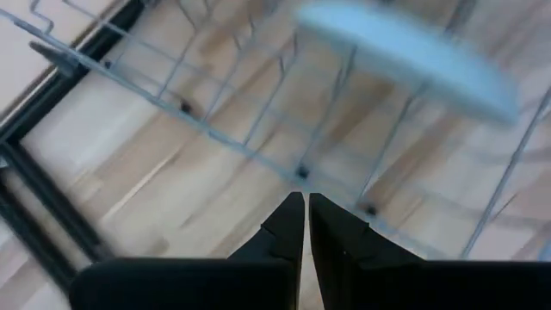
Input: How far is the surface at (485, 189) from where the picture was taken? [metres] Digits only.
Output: 0.341
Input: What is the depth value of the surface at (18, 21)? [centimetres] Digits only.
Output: 42.4
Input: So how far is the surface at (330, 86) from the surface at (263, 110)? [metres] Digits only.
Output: 0.095
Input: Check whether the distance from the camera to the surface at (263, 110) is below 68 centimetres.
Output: yes
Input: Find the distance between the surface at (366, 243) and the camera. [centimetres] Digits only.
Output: 6.6
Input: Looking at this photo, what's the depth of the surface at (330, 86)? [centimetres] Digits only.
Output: 37.2
